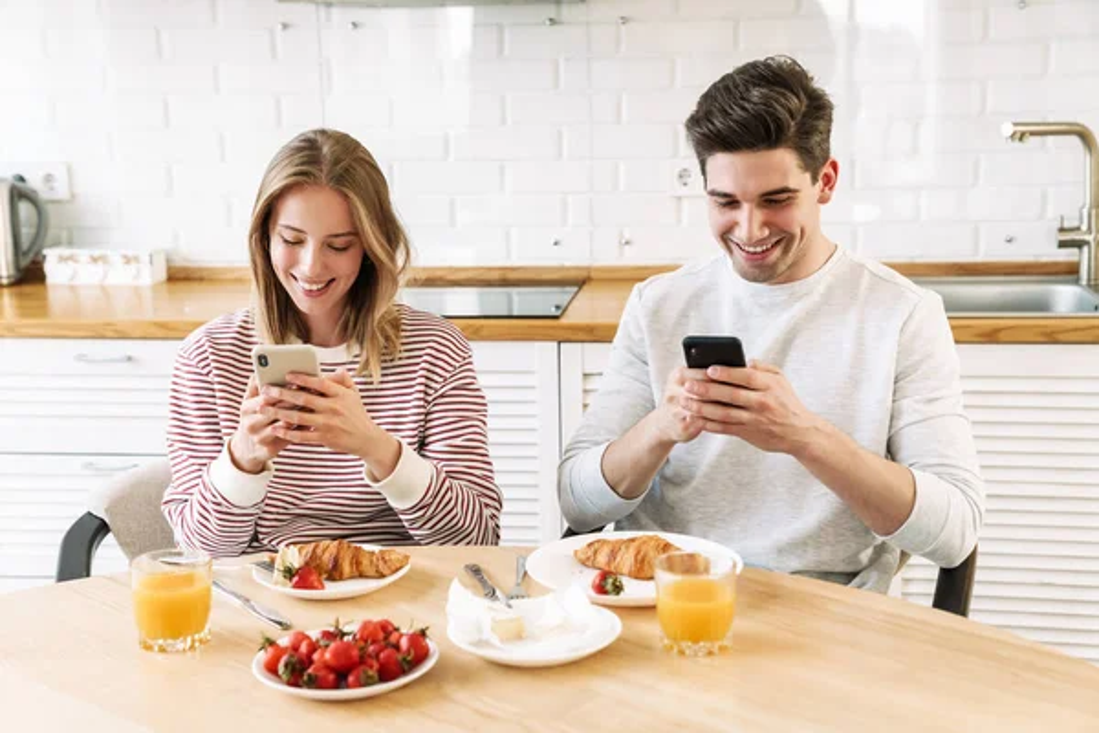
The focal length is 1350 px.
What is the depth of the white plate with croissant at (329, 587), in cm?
171.0
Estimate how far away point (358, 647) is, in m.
1.401
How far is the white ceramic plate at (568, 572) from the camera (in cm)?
171.8
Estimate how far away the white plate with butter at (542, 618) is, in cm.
151.6
